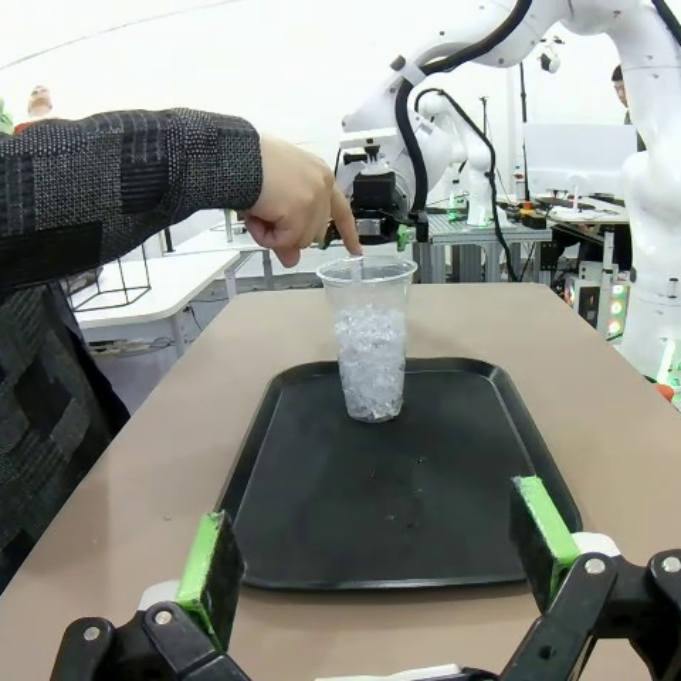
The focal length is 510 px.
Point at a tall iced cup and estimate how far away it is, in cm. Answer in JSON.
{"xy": [368, 287], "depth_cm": 42.4}
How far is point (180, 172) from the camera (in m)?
0.309
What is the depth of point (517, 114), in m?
3.153
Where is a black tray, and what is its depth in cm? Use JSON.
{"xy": [339, 502], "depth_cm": 38.9}
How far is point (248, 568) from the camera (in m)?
0.326
